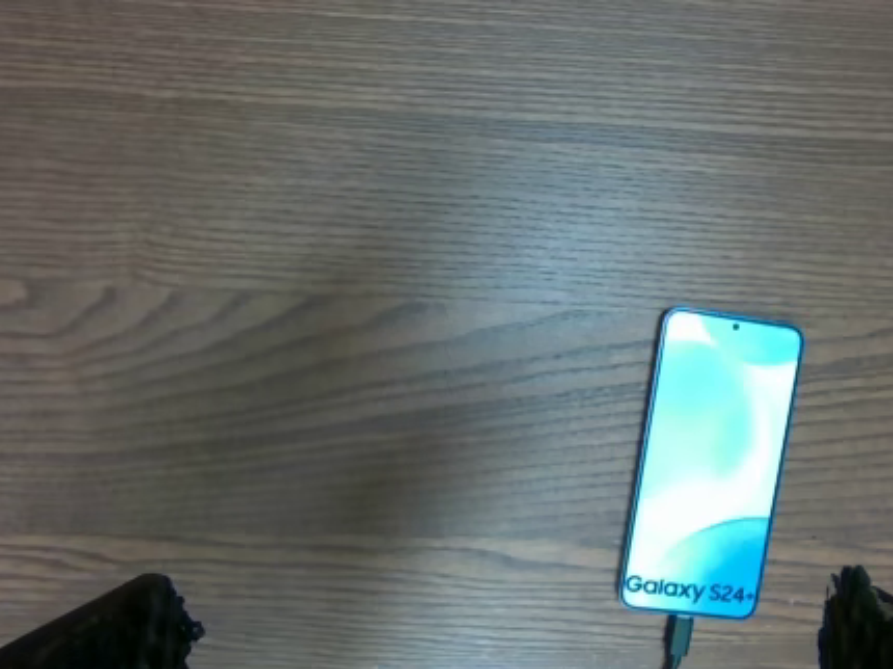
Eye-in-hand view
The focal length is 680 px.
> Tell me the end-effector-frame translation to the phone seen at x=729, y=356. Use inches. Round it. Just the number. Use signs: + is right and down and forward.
[+4, +3, +10]
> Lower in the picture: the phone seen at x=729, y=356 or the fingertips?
the fingertips
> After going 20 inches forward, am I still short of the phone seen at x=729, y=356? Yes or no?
no
